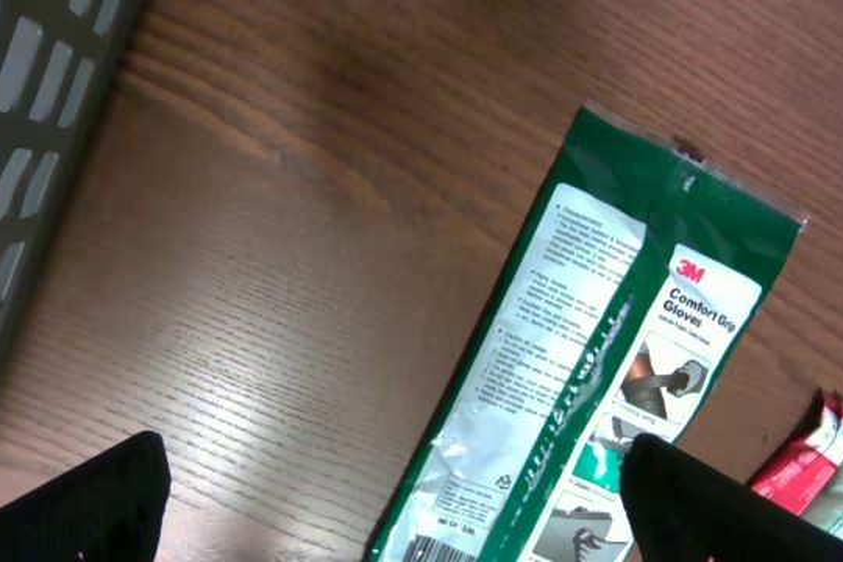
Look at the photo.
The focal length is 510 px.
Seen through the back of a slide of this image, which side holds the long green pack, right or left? left
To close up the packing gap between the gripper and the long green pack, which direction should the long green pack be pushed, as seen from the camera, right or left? left
